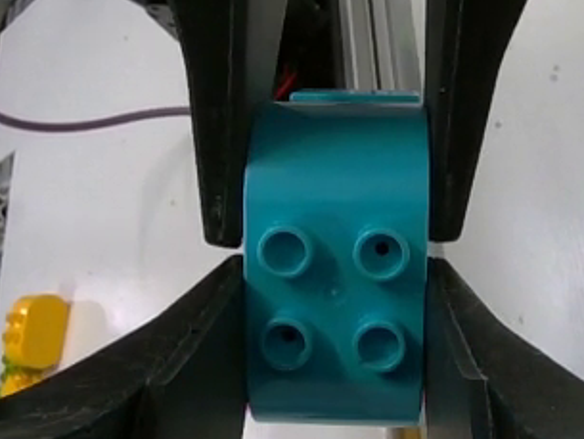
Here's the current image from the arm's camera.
Query: how far is it the point at (100,140) to the cyan lego at (336,296)
(in cm) No need to be exact. Tell me briefly.
Result: I'd say 64 cm.
Query: Would the point at (435,296) be farther from the viewpoint than the point at (100,140)? Return a boolean.
Result: false
Query: Can you tell how far the point at (527,376) is from the camera in cm? No need to be exact. Tell me briefly.
Result: 9 cm from the camera.
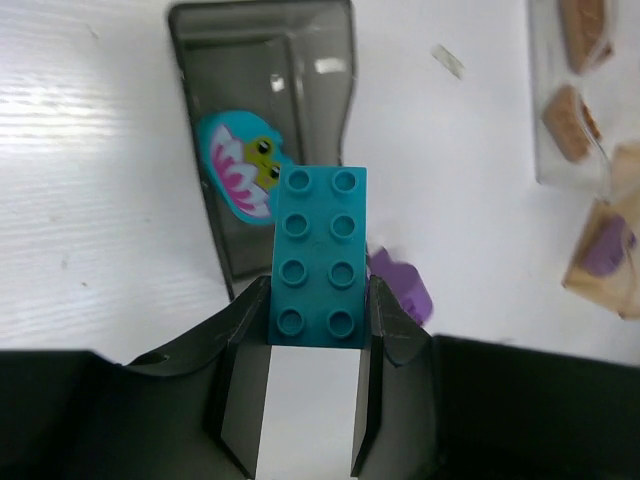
Query: how far is it the smoky dark grey container at (330,60) to the point at (294,249)
(in cm) No need to be exact. Tell me briefly.
Result: I'd say 12 cm.
Query: Would the long cyan lego at (320,250) be farther from the viewpoint than the smoky dark grey container at (330,60)? Return a boolean.
Result: false
Query: Can you tell how far the point at (386,260) is from the camera in cm? No need to be exact. Tell me briefly.
Result: 29 cm from the camera.
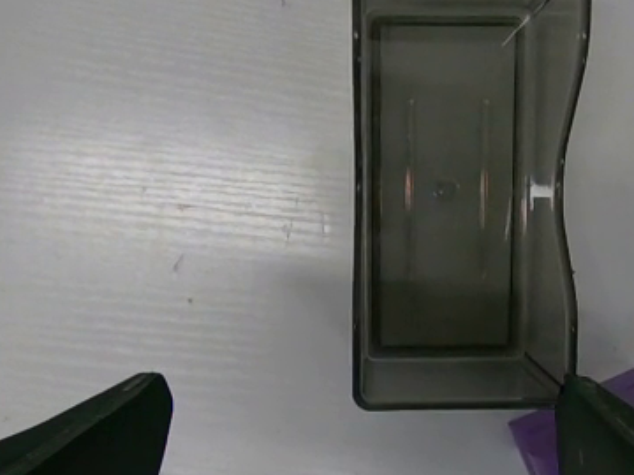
Query: how far is it the point at (383,199) to the smoky grey box at (469,178)
(in cm) No need to be exact. Tell me briefly.
Result: I'd say 4 cm.
Query: Can you tell how far the smoky grey box at (469,178) is from the camera in cm? No need to be exact. Tell me briefly.
Result: 30 cm from the camera.
